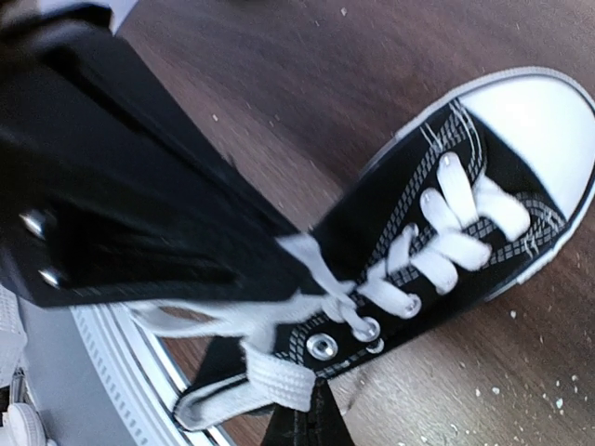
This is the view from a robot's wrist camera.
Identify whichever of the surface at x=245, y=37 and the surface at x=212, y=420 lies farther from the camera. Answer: The surface at x=245, y=37.
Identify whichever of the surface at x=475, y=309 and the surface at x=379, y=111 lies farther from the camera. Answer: The surface at x=379, y=111.
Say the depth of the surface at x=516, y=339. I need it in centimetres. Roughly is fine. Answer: 13 cm.
